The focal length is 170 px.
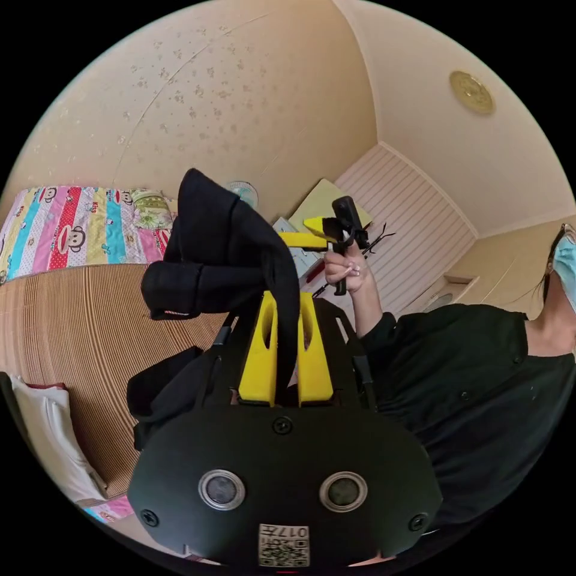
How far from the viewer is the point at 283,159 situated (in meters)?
1.744

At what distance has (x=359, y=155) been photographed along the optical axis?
2338 mm

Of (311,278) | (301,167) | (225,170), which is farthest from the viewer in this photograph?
(311,278)

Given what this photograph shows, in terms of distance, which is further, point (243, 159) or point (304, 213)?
point (304, 213)

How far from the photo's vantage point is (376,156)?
2275 millimetres

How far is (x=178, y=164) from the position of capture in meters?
1.041

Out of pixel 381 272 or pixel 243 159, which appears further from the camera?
pixel 381 272

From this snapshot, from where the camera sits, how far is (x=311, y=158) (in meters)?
1.959

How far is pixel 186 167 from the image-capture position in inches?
44.05

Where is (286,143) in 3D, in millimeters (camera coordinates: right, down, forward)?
(-59, -1776, 1529)

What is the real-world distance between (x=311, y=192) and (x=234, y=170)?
1.488 metres

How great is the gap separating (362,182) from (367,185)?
0.106 meters

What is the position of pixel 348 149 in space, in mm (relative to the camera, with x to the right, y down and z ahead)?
(938, -2374, 2082)

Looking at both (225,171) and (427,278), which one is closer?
(225,171)

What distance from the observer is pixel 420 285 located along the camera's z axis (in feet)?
7.645

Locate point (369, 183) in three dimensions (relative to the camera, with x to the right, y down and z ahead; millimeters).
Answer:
(1384, -1940, 2443)

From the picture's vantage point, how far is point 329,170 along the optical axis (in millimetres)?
2375

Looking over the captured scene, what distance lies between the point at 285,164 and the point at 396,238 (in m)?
2.054

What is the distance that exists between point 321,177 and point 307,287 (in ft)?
6.586

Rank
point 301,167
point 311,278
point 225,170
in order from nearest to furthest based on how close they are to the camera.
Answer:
point 225,170, point 301,167, point 311,278

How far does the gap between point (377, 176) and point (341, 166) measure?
2.243 feet

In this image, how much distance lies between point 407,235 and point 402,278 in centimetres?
72.4

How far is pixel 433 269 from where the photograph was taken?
2198 mm
